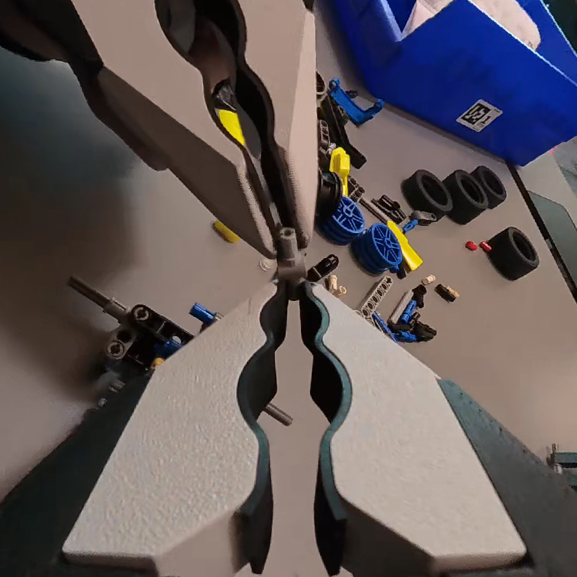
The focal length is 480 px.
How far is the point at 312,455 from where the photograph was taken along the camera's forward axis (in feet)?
0.71

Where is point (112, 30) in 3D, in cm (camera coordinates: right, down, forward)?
(-4.5, -6.5, 13.0)

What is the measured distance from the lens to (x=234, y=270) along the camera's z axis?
0.817 feet

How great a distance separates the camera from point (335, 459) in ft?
0.24

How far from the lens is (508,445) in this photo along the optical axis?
77 millimetres

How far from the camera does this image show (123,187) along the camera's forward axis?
0.777 feet

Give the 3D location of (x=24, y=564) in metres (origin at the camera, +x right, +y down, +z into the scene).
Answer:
(-0.034, 0.036, 0.060)

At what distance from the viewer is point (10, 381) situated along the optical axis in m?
0.16

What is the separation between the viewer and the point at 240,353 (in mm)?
100

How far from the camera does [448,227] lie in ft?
1.35

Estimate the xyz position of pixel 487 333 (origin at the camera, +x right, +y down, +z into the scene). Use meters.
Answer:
(0.151, 0.036, 0.359)

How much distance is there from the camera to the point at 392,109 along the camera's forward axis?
466 millimetres
